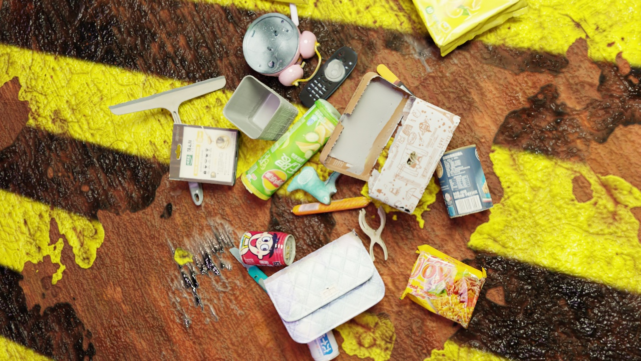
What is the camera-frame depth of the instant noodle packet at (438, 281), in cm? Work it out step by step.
Opposite edges: (411, 271), (477, 299)
True size across the line of sight ≈ 12.7 cm
Size in pixels = sqrt((477 - 411)^2 + (299 - 271)^2) = 72 px
Focal length ≈ 460 px
Depth = focal length * true size / size in pixels = 460 * 12.7 / 72 = 81.1 cm
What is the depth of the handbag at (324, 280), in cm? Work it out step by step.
Opposite edges: (279, 316), (373, 263)
True size across the line of sight ≈ 19.2 cm
Size in pixels = sqrt((373 - 279)^2 + (316 - 263)^2) = 108 px
Depth = focal length * true size / size in pixels = 460 * 19.2 / 108 = 81.8 cm
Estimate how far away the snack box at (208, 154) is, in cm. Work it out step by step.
Opposite edges: (170, 150), (237, 156)
True size across the line of sight ≈ 13.5 cm
Size in pixels = sqrt((237 - 170)^2 + (156 - 150)^2) = 67 px
Depth = focal length * true size / size in pixels = 460 * 13.5 / 67 = 92.7 cm
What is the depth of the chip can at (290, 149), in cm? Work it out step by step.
Opposite edges: (250, 192), (335, 108)
True size across the line of sight ≈ 22.7 cm
Size in pixels = sqrt((335 - 250)^2 + (192 - 108)^2) = 120 px
Depth = focal length * true size / size in pixels = 460 * 22.7 / 120 = 87.0 cm
